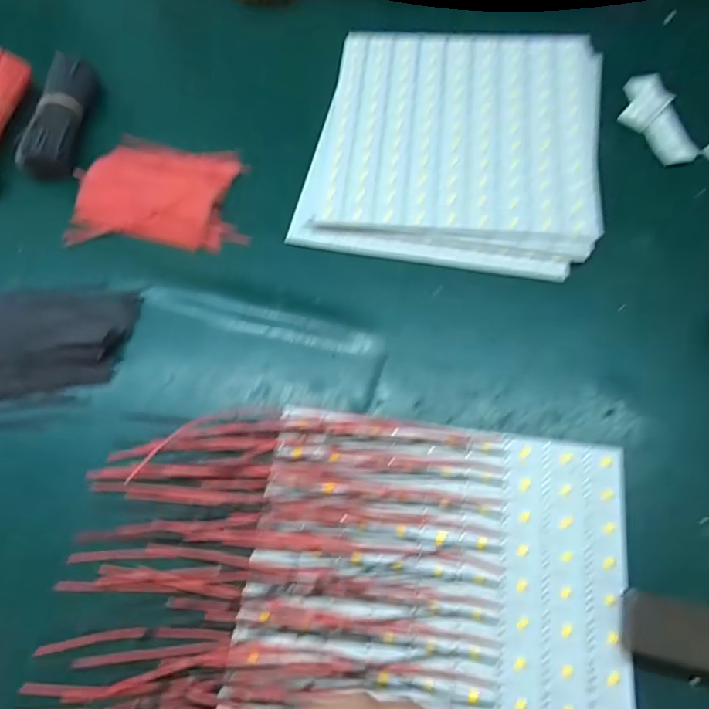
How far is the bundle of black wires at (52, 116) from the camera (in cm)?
48.2
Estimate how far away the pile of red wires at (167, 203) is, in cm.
45.5
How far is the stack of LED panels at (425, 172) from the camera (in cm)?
45.4
